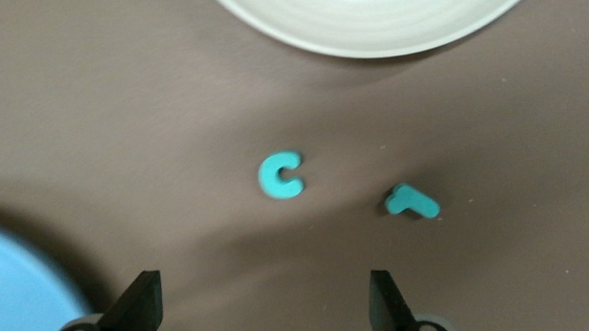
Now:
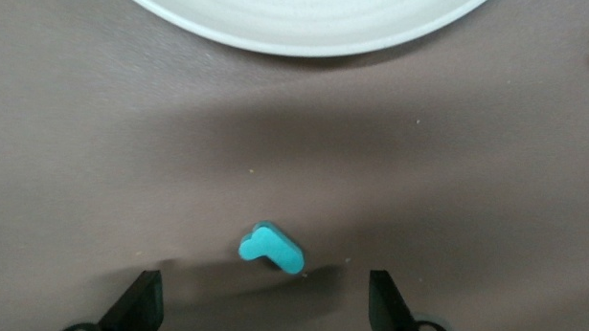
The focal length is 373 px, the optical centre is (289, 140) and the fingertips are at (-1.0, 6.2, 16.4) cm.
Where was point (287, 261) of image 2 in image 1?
[426, 208]
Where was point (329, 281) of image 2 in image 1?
[461, 220]
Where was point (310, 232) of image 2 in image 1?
[440, 181]
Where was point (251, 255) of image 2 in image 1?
[397, 210]
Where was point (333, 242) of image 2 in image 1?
[458, 187]
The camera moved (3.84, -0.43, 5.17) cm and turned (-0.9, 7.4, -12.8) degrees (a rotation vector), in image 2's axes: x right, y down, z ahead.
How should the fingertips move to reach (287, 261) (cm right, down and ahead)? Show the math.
Same point in image 1: (426, 208)
Lens distortion: small
Without the rotation = (426, 208) rotated by (0.9, -7.4, 12.8) degrees = (357, 222)
Disparity in x = 357 - 287 = 70 px
Pixels from centre = 357 - 289 = 68 px
Depth = (focal length * move right - pixels from centre * move ahead) / disparity = (373 * 3.84 - 68 * 5.17) / 70 = (1432.32 - 351.56) / 70 = 1080.76 / 70 = 15.4 cm
Right of the camera = (x - centre x) * depth / focal length = (287 - 289) * 15.4 / 373 = -0.1 cm
Down from the camera = (y - centre y) * depth / focal length = (261 - 140) * 15.4 / 373 = 5.0 cm
From the fingertips = (right, down, depth) - fingertips = (-0.1, 5.0, 15.4) - (-1.0, 6.2, 16.4) = (0.9, -1.2, -1.0) cm
Is that point where the fingertips would close? maybe
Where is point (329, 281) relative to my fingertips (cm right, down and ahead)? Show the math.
Same point in image 1: (461, 220)
Lens distortion: small
Without the rotation = (461, 220) rotated by (0.9, -7.4, 12.8) degrees = (386, 240)
Disparity in x = 386 - 329 = 57 px
Pixels from centre = 386 - 289 = 97 px
Depth = (focal length * move right - pixels from centre * move ahead) / disparity = (373 * 3.84 - 97 * 5.17) / 57 = (1432.32 - 501.49) / 57 = 930.83 / 57 = 16.3 cm
Right of the camera = (x - centre x) * depth / focal length = (329 - 289) * 16.3 / 373 = 1.7 cm
Down from the camera = (y - centre y) * depth / focal length = (281 - 140) * 16.3 / 373 = 6.2 cm
From the fingertips = (right, down, depth) - fingertips = (1.7, 6.2, 16.3) - (-1.0, 6.2, 16.4) = (2.7, 0.0, -0.1) cm
Is that point where the fingertips would close? maybe
